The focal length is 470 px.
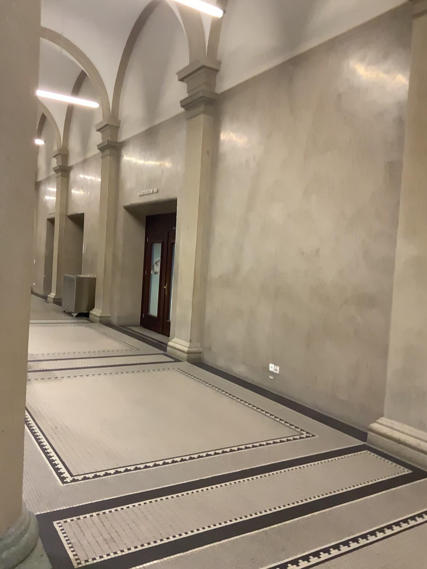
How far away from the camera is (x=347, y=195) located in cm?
497

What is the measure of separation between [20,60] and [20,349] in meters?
1.34

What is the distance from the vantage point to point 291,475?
3.65 metres

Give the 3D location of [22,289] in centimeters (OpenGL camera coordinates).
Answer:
(-90, -5, -224)

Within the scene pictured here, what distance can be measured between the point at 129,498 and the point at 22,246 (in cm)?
187

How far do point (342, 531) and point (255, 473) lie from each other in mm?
867

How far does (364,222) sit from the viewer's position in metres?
4.82

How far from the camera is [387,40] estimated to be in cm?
458

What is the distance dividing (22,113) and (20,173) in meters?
0.28

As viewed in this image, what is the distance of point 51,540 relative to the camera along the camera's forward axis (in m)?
2.57

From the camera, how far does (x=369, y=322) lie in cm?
480

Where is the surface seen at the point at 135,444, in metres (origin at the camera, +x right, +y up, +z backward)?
(-0.65, -1.41, -4.01)

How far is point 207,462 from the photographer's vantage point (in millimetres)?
3791

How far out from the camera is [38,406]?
491 cm

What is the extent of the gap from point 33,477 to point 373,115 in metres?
4.40

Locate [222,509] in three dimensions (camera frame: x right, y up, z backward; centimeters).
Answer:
(6, -150, -307)

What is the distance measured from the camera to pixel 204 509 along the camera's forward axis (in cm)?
306

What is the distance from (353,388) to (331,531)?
222 centimetres
